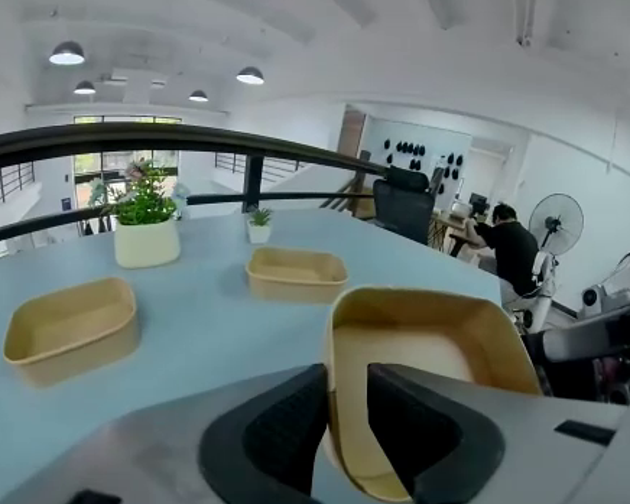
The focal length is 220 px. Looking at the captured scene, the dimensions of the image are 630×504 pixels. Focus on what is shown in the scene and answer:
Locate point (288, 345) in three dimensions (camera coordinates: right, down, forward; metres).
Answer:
(-0.035, 0.118, 0.263)

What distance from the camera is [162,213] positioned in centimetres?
35.9

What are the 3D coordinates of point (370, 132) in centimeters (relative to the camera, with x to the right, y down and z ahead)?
(135.7, -308.7, 508.0)

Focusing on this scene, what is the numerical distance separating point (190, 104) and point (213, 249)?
22.811ft

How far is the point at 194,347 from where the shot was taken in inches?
9.20

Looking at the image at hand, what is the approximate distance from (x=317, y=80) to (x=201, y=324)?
195.75 inches

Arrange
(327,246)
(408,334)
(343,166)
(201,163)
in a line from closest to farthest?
(408,334) → (327,246) → (343,166) → (201,163)

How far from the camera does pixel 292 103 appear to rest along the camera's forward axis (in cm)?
431.0

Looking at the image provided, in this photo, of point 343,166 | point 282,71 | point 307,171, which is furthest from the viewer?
point 282,71

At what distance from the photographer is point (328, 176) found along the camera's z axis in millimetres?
3339

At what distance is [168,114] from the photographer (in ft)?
16.067

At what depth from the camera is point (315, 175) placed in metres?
3.117

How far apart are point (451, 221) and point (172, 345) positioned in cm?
202.8

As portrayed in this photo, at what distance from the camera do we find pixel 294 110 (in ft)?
14.272

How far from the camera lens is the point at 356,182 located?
381.3cm

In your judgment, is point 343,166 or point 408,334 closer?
point 408,334

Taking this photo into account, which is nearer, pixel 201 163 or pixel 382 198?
pixel 382 198

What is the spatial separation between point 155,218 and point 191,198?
383 mm

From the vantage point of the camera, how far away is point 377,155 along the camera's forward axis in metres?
5.121

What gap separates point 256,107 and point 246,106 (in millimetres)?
506

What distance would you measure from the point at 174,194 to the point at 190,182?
6.437m

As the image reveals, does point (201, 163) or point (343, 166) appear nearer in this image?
point (343, 166)

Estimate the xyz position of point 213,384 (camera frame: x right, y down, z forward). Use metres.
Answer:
(-0.107, 0.134, 0.196)
